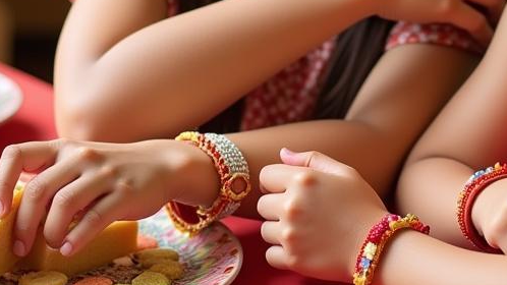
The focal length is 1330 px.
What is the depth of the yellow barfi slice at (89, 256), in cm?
105.5
